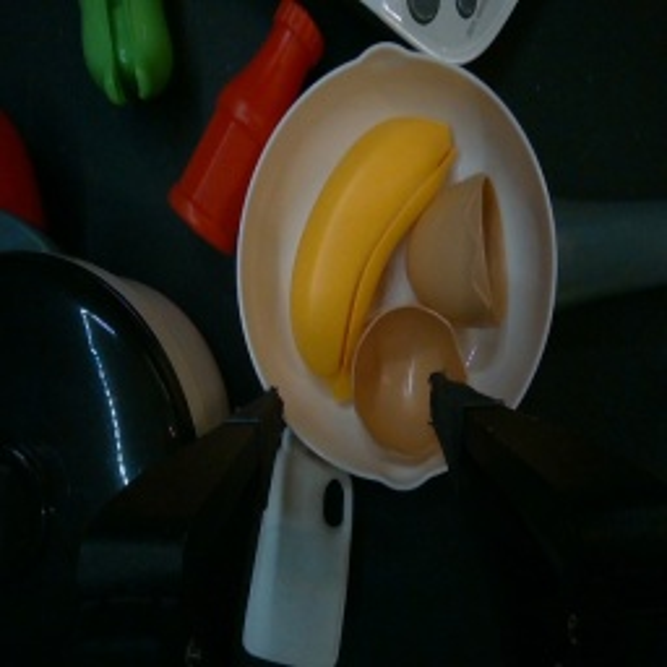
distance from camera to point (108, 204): 17.5cm
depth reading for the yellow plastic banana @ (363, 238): 14.9cm
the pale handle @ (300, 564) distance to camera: 16.1cm
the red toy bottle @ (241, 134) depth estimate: 15.0cm
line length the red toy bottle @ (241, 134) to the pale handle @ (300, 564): 12.6cm
